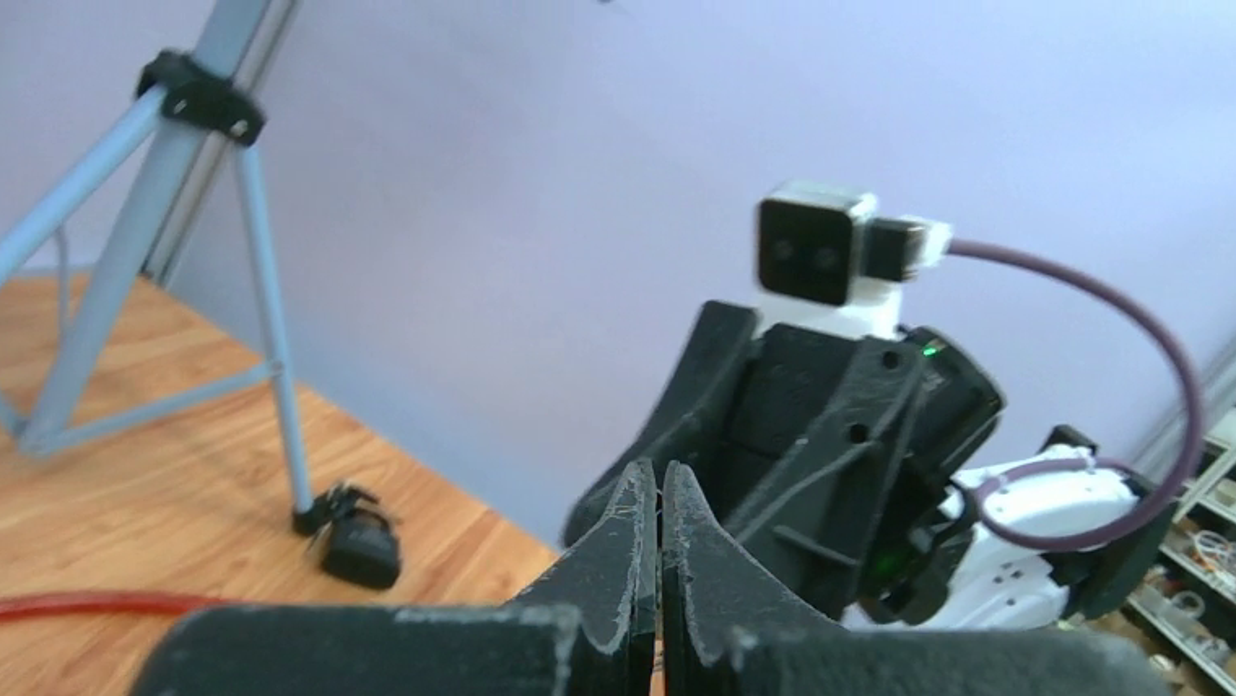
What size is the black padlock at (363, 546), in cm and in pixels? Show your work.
True size: about 5.6 cm
Endpoints: (329, 536), (401, 558)
Size in pixels = sqrt((401 - 329)^2 + (558 - 536)^2) = 75 px
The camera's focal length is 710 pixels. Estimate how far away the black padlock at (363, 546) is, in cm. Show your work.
Depth = focal length * true size / size in pixels = 710 * 5.6 / 75 = 53.0 cm
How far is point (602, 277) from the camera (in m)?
0.750
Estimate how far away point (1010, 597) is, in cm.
49.7
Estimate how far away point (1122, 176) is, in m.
0.686
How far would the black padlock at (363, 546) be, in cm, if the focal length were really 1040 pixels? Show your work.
Depth = focal length * true size / size in pixels = 1040 * 5.6 / 75 = 77.7 cm
